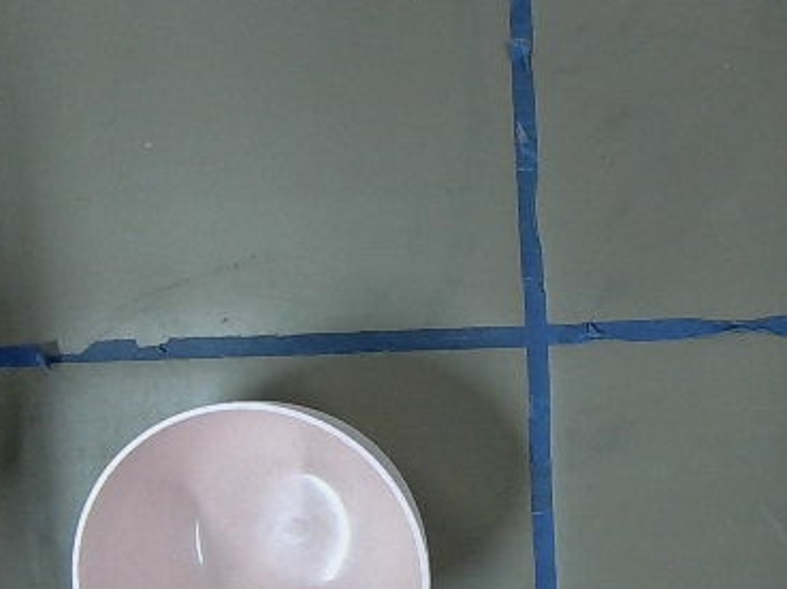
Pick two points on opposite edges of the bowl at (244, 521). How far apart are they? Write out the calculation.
Real size ≈ 14.6 cm
Opposite edges: (73, 571), (429, 571)
Size in the image = 429 − 73 = 356 px
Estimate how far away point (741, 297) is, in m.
0.444
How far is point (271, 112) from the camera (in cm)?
44.7
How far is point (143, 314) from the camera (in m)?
0.461
